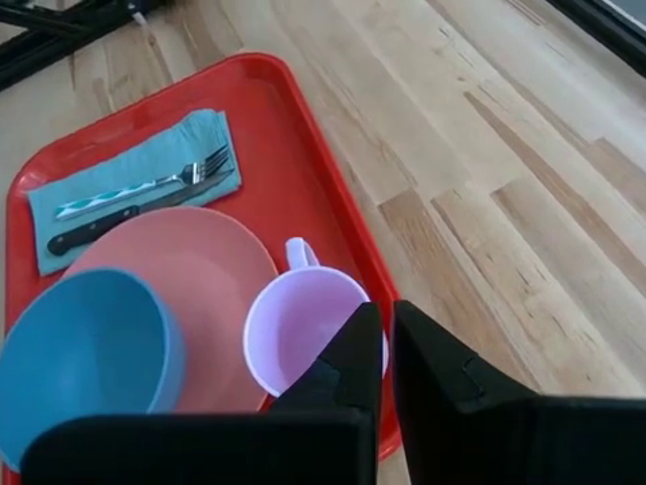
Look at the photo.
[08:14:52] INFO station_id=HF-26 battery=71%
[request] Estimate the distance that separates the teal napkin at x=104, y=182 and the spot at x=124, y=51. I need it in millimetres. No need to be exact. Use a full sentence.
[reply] The spot at x=124, y=51 lies at a distance from the teal napkin at x=104, y=182 of about 232 mm.
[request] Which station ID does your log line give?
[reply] The station ID is HF-26.
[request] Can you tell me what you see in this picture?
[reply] I see a red tray on a wooden surface, holding a blue bowl, a pink plate, a light purple mug, and a fork and knife on a teal napkin, with my dark gripper in front.
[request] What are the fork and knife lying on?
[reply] A folded teal napkin
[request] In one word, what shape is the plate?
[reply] Round
